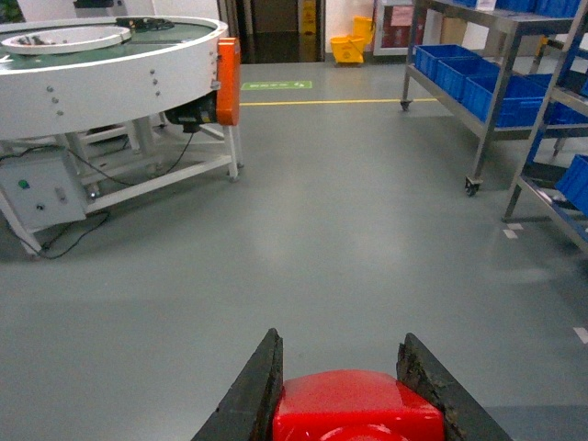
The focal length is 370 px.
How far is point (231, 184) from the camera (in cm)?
227.8
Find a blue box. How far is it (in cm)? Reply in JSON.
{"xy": [572, 184], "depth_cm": 155.6}
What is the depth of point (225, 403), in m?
0.069
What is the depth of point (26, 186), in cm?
154.5
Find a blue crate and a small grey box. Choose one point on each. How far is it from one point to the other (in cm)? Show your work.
Blue crate: pixel (452, 71), depth: about 231.1 cm
Small grey box: pixel (41, 187), depth: about 156.9 cm
Gap in the image plane: about 222.6 cm
Depth gap = 231.1 - 156.9 = 74.2 cm
Total distance = sqrt(gap in the image plane^2 + depth gap^2) = sqrt(222.6^2 + 74.2^2) = 234.6 cm
